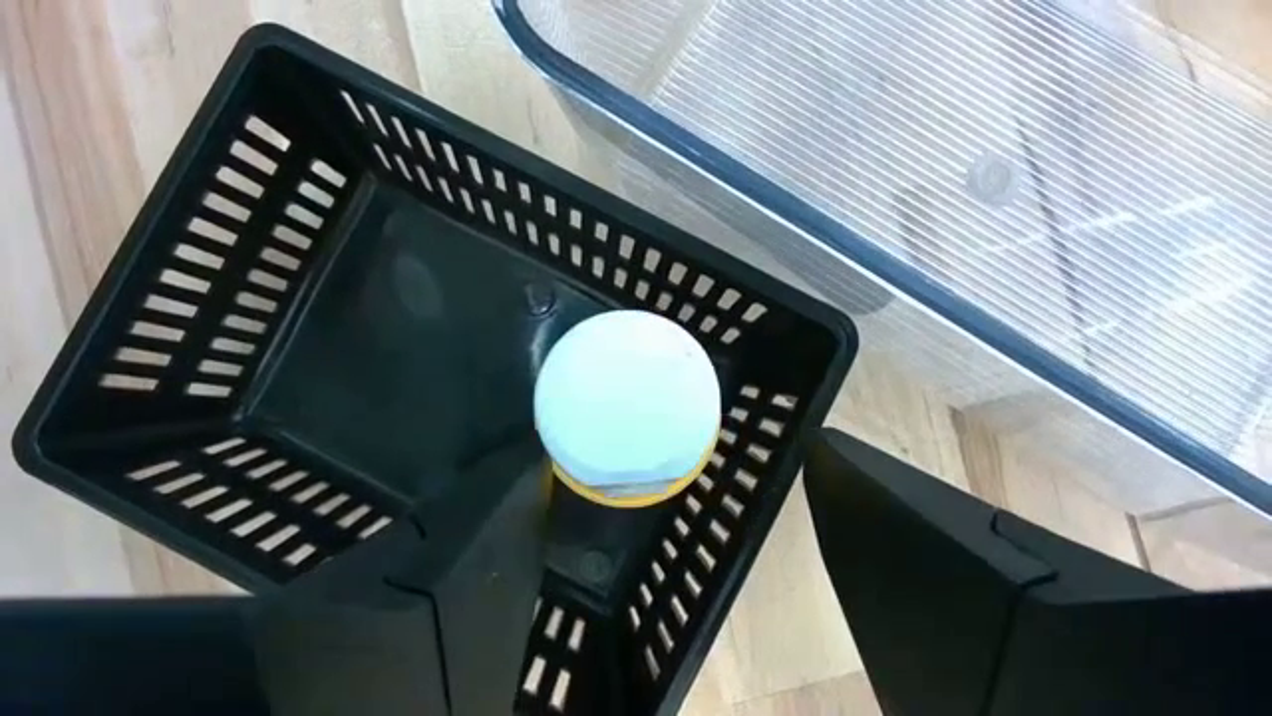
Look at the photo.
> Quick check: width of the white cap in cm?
2.8
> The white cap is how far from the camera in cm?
9.7
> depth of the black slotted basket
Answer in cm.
19.2
